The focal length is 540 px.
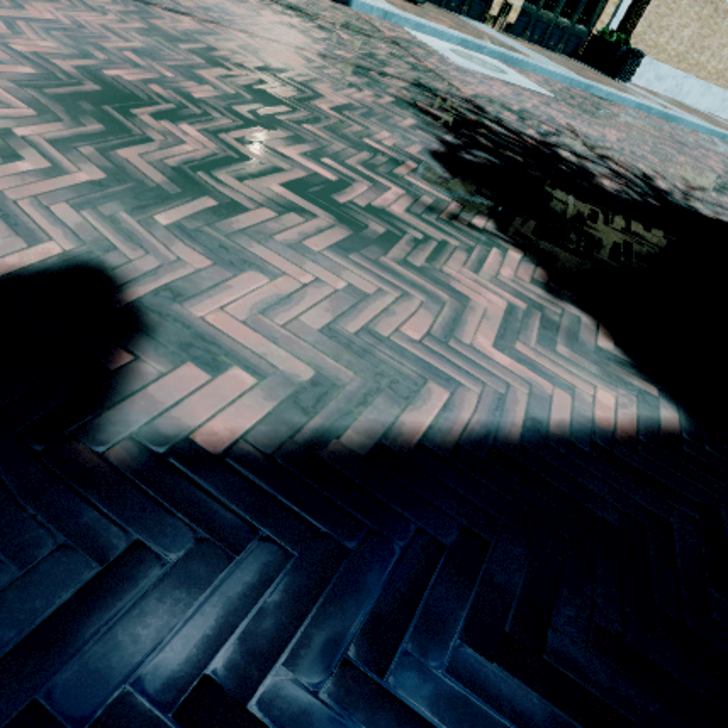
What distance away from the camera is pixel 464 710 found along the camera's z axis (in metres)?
1.04

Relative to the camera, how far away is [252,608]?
1.03 m

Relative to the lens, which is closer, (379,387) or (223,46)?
(379,387)

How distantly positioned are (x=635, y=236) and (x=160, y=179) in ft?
10.8

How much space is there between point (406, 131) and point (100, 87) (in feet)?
7.02

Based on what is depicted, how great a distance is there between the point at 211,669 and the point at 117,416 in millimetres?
577

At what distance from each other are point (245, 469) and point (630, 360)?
180cm

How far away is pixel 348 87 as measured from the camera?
438cm

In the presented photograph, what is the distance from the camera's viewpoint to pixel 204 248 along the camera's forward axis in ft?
6.11

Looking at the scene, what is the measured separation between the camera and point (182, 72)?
127 inches

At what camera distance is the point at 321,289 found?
6.32ft

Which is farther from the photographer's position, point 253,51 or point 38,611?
point 253,51

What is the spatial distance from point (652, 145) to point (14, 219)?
904 cm

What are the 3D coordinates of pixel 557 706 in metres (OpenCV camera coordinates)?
(0.37, 0.66, 1.11)

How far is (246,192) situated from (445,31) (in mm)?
9270

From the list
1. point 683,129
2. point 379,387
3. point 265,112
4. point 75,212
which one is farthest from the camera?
point 683,129

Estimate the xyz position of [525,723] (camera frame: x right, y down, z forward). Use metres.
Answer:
(0.30, 0.66, 1.07)

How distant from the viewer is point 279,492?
1240 millimetres

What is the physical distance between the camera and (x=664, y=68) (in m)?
18.7

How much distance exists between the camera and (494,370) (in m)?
1.92

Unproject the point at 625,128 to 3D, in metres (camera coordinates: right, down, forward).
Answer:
(4.23, -3.86, 8.69)

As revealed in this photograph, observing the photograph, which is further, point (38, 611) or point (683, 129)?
point (683, 129)

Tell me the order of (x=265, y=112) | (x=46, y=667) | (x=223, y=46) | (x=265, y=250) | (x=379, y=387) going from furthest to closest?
(x=223, y=46), (x=265, y=112), (x=265, y=250), (x=379, y=387), (x=46, y=667)
